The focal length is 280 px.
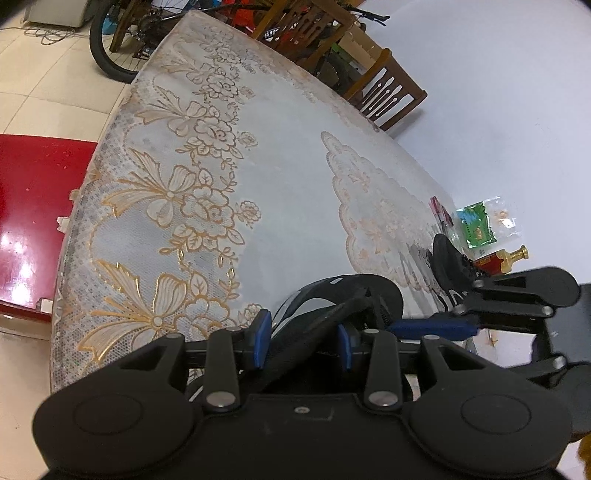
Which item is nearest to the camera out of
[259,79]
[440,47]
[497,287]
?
[497,287]

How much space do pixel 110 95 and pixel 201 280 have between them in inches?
53.44

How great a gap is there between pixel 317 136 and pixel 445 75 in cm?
145.6

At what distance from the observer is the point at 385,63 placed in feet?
3.46

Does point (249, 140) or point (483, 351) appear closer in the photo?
point (249, 140)

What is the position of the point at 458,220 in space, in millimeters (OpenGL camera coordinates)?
(717, 152, -1115)

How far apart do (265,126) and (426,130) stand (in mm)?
1376

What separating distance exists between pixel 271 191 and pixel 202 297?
0.535 feet

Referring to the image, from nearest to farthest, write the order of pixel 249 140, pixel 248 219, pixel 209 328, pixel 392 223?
pixel 209 328
pixel 248 219
pixel 249 140
pixel 392 223

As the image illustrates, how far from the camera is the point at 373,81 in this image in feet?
4.05

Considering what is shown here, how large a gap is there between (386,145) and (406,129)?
91.6 cm

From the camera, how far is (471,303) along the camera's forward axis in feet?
0.48

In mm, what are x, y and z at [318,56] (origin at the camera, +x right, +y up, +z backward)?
(75, 943, -1073)

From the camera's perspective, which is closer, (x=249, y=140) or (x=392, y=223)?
(x=249, y=140)

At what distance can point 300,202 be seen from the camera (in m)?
0.36

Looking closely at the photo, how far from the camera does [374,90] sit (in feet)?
4.01

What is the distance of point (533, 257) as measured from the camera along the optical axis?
913 millimetres

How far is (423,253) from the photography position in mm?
618

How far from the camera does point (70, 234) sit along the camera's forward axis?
15.3 cm

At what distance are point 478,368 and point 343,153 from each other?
51.0 cm

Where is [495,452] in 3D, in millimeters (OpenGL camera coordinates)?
(39, -40, -34)

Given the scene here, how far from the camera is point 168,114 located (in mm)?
258

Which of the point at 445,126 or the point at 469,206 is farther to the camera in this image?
the point at 445,126
